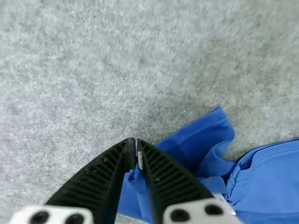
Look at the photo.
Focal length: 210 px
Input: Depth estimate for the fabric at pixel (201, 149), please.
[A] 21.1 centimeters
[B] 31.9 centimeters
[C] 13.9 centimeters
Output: [A]
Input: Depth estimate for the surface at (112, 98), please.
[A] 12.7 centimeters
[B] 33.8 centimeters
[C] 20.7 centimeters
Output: [C]
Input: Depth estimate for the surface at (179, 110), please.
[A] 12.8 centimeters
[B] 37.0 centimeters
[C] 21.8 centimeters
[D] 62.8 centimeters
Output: [C]
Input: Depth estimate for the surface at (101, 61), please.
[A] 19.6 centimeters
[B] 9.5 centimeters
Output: [A]
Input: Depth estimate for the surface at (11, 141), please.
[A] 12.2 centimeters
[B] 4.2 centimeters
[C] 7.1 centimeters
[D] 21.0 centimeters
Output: [D]
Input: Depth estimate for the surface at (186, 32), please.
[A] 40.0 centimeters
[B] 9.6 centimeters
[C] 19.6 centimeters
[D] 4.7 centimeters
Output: [C]
